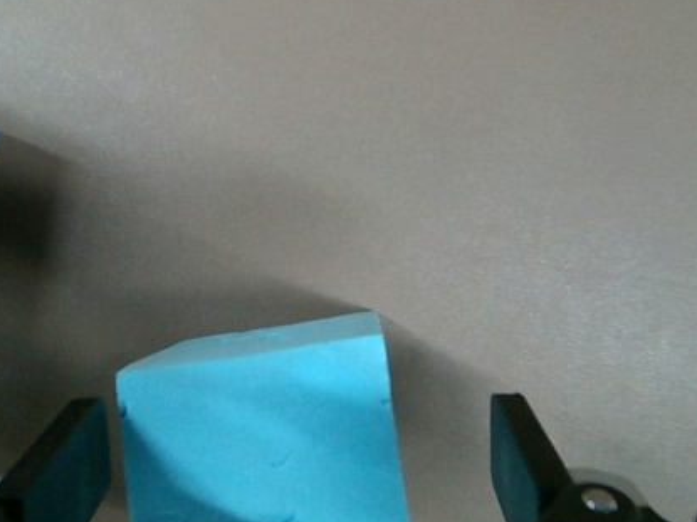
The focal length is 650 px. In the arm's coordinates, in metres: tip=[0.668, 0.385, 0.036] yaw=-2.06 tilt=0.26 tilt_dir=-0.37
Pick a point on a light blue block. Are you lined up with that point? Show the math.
Light blue block: at (266, 442)
Going straight down, the gripper lands at: (300, 403)
Gap right in the picture ≈ -0.006 m
Gap up in the picture ≈ -0.004 m
Picture right, in the arm's axes = (cos(yaw), sin(yaw)) = (cos(-2.06), sin(-2.06)) = (-0.470, -0.883)
Picture up, in the arm's axes = (-sin(yaw), cos(yaw)) = (0.883, -0.470)
Move = gap right · picture right + gap up · picture up = -0.006 · (-0.470, -0.883) + (-0.004) · (0.883, -0.470) = (-0.001, 0.007) m
New position = tip + move = (0.668, 0.385) + (-0.001, 0.007) = (0.667, 0.392) m
Length of the move = √((-0.001)² + 0.007²) = 0.007 m
Lined up (within 0.02 m)? 0.007 < 0.02, so yes
